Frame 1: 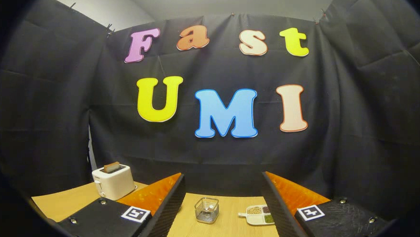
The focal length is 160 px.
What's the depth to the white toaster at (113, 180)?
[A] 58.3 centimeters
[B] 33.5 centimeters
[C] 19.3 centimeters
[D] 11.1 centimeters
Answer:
[A]
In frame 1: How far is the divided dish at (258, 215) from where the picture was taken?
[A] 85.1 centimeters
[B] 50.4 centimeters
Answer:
[B]
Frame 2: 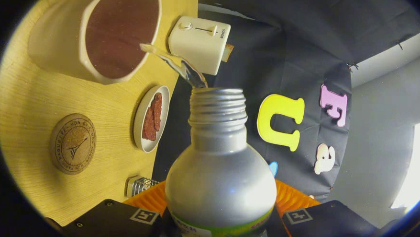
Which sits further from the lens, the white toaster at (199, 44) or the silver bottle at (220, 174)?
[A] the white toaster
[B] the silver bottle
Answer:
[A]
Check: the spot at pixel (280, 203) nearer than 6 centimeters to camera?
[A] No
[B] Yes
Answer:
[A]
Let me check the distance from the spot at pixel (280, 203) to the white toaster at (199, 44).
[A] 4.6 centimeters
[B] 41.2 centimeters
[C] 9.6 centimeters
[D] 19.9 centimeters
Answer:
[B]
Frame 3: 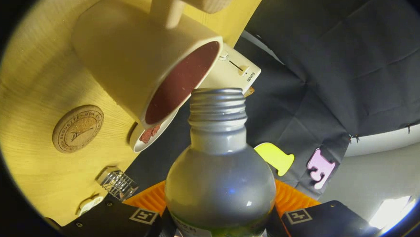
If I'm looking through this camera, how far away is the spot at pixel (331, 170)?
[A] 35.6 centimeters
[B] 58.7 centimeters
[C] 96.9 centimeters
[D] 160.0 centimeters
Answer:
[C]
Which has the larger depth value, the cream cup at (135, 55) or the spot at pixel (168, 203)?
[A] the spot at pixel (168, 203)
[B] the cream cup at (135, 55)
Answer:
[A]
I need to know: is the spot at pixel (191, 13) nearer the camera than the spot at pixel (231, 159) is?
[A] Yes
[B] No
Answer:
[B]
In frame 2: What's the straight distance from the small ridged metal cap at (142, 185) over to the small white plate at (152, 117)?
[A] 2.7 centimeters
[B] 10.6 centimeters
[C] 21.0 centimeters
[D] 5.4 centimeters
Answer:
[C]
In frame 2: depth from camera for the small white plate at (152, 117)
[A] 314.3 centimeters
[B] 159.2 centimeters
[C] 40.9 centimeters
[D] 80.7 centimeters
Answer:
[C]
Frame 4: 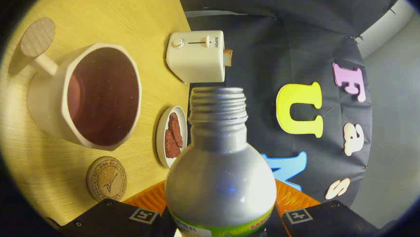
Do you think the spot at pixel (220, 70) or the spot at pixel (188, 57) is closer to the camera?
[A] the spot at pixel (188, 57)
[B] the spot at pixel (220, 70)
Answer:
[A]
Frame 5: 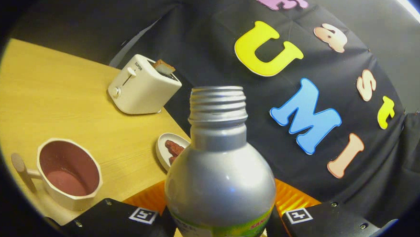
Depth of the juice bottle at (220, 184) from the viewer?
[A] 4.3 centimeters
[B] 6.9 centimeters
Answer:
[B]
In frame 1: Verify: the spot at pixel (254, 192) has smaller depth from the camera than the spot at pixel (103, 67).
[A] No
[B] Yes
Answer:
[B]
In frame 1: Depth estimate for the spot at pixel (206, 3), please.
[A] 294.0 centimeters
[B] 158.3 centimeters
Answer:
[B]
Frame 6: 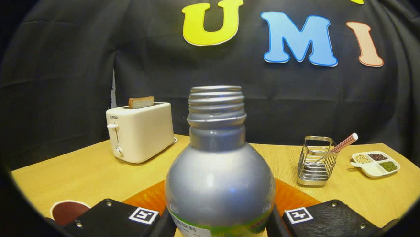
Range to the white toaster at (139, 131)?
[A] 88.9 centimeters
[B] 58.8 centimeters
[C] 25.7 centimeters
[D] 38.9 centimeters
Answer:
[D]
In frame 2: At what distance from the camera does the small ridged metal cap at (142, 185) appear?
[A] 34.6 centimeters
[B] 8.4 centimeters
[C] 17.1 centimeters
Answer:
[A]
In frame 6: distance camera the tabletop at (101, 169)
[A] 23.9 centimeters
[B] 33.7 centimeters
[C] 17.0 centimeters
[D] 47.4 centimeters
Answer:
[B]
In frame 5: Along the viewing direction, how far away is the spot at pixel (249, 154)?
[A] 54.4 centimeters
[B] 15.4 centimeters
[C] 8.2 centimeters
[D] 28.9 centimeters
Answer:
[C]
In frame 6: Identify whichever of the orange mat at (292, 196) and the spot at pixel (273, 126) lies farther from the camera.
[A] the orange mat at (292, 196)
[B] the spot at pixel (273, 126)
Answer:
[B]
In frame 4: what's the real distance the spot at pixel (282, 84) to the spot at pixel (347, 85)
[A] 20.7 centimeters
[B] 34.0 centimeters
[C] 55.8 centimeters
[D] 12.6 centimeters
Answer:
[C]
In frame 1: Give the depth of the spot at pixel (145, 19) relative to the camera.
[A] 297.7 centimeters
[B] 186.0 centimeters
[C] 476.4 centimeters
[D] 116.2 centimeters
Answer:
[B]
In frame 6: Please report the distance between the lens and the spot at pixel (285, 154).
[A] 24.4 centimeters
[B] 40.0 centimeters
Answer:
[B]
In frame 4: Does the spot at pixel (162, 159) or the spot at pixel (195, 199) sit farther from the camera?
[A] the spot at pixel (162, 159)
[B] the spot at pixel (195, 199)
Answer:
[A]
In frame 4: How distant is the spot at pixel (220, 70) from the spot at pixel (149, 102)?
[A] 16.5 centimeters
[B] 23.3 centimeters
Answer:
[B]
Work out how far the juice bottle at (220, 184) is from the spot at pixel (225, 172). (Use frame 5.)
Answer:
0.8 centimeters
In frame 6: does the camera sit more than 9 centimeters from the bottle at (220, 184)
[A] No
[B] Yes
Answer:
[A]
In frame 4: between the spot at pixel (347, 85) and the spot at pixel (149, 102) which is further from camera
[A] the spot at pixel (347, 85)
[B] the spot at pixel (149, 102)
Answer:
[A]
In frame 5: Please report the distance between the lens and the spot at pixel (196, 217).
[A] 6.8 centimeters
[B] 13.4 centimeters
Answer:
[A]
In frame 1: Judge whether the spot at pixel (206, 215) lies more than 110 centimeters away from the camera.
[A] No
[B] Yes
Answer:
[A]
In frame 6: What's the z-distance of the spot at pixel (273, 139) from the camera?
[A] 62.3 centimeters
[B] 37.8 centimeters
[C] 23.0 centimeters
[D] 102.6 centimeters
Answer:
[A]
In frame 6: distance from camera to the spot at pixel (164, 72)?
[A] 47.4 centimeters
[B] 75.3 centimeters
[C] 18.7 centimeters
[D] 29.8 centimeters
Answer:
[B]
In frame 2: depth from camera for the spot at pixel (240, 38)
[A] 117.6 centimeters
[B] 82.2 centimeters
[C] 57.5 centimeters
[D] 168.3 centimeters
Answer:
[B]
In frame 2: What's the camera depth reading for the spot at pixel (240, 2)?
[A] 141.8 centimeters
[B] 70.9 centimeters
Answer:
[B]
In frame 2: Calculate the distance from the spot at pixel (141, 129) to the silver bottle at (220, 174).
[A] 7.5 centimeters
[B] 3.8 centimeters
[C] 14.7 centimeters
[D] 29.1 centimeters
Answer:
[D]
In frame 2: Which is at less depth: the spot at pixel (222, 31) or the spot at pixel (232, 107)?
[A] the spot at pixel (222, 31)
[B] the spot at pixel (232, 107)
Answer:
[B]
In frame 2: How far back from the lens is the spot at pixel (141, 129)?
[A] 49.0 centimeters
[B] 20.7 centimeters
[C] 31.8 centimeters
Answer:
[C]
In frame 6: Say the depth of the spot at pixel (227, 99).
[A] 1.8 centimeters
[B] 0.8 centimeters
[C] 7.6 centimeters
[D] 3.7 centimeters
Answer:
[C]
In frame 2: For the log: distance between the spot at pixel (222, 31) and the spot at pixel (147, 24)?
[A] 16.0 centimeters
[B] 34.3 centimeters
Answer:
[B]
